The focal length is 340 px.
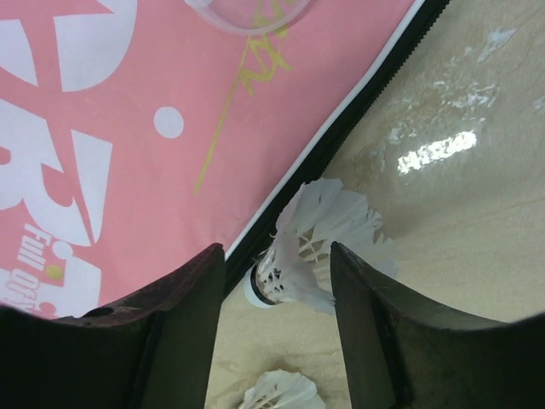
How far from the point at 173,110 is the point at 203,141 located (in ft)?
0.069

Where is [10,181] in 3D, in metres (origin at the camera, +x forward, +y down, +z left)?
(0.197, -0.017, 0.160)

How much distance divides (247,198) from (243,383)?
0.522 feet

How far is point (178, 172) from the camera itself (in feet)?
0.579

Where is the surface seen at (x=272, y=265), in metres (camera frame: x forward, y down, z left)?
(0.169, 0.028, 0.004)

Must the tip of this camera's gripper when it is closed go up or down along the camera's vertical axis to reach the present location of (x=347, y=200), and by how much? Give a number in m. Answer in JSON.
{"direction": "up", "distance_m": 0.022}

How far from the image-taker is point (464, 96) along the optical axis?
0.147m

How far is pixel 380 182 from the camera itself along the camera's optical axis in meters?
0.171

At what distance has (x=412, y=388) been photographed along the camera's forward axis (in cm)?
6.2

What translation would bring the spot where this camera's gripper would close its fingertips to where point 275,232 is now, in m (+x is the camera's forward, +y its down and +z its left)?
(0.031, -0.006, 0.001)

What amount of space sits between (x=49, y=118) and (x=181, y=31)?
0.087 meters

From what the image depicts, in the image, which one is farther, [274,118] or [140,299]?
[274,118]

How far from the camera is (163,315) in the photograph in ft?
0.233

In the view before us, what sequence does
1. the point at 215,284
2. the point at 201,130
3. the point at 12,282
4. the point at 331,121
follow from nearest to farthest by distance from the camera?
the point at 215,284 → the point at 331,121 → the point at 201,130 → the point at 12,282

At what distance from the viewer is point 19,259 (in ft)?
0.718

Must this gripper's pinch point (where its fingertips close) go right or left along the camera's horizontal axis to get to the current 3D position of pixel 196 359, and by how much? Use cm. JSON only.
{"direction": "left", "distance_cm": 2.3}

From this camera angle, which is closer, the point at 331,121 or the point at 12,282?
the point at 331,121

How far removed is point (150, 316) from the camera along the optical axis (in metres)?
0.068

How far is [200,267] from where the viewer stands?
0.358ft

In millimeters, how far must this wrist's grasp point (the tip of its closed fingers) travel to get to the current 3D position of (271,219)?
29

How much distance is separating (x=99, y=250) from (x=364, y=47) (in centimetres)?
18.7

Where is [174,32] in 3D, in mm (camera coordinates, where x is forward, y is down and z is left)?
(149, -80, 47)

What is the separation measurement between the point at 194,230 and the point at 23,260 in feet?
0.417

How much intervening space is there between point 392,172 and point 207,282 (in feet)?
0.354

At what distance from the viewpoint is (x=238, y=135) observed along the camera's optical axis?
161 millimetres

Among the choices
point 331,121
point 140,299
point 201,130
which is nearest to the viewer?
point 140,299

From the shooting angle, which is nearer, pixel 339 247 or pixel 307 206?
pixel 339 247
